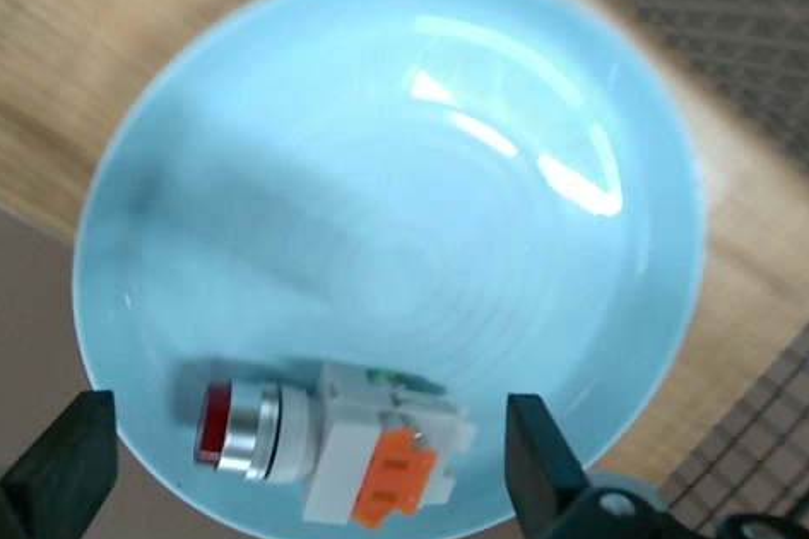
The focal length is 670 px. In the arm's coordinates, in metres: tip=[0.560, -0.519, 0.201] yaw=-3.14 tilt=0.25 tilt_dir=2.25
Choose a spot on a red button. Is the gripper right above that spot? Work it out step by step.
Red button: at (322, 438)
Where the gripper would land: (294, 328)
Gap right in the picture ~ 0.005 m
Gap up in the picture ~ -0.027 m
Picture right, in the arm's axes = (cos(yaw), sin(yaw)) = (cos(-3.14), sin(-3.14)) = (-1.000, -0.002)
Picture up, in the arm's axes = (-sin(yaw), cos(yaw)) = (0.002, -1.000)
Move = gap right * picture right + gap up * picture up = 0.005 * (-1.000, -0.002) + (-0.027) * (0.002, -1.000) = (-0.005, 0.027) m
New position = tip + move = (0.560, -0.519) + (-0.005, 0.027) = (0.555, -0.492) m
Distance to move = sqrt((-0.005)**2 + 0.027**2) = 0.027 m
Lined up (within 0.02 m)? 0.027 >= 0.02, so no
